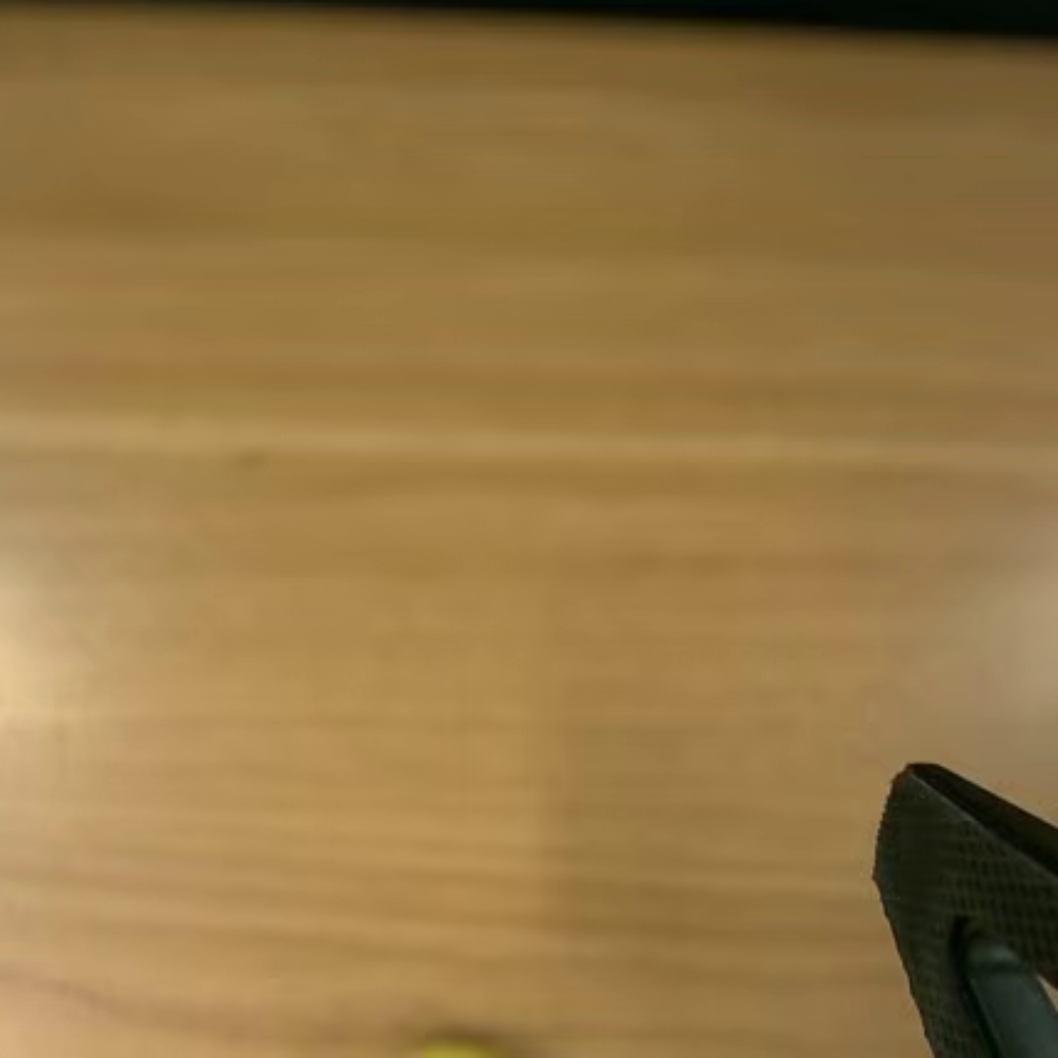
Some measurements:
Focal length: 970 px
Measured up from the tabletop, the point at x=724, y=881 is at 0.000 m.
